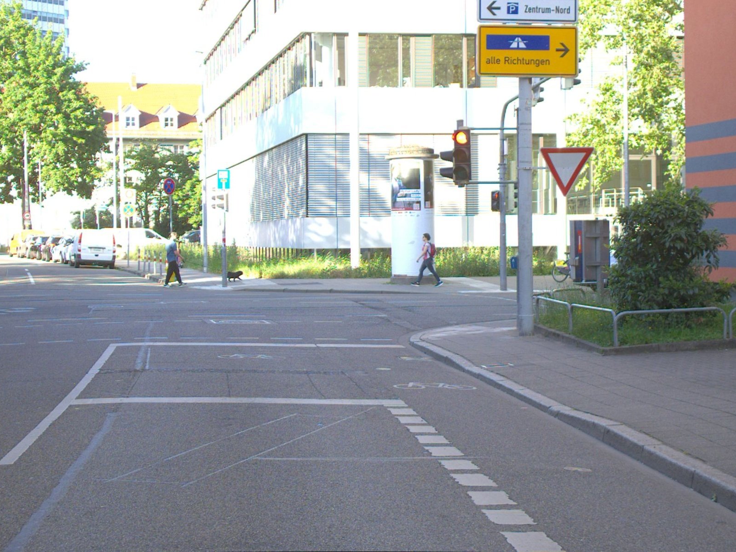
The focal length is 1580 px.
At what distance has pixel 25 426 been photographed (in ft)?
43.2

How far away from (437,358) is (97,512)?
13.4 m

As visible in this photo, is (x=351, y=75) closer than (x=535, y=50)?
No

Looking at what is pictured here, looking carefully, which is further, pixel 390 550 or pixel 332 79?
pixel 332 79

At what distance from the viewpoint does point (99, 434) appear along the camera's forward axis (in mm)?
12347

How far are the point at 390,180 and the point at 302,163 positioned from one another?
5.60m

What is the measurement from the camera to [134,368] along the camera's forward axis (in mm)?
18707

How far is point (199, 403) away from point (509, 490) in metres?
5.40

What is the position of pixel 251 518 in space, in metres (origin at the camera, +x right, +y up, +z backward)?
(-0.64, -1.33, -8.70)

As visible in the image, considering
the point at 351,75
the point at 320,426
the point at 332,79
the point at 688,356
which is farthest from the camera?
the point at 332,79

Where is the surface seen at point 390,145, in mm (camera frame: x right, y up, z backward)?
(859, 4865, -59108)

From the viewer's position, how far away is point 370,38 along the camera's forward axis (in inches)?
2161

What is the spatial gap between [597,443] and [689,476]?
2.09 m

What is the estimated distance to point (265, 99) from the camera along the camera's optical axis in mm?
76956

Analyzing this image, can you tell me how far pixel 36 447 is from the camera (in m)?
11.6

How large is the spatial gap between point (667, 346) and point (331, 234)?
39394mm

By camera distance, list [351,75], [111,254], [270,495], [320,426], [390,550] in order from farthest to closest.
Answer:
[111,254] → [351,75] → [320,426] → [270,495] → [390,550]

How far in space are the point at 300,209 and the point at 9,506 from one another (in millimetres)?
55771

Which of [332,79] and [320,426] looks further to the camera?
[332,79]

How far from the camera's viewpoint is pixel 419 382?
1784cm

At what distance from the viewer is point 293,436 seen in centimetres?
1237

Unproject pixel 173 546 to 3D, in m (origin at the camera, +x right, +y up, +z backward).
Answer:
(-0.97, -1.34, -7.86)

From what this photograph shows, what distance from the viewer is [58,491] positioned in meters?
9.55
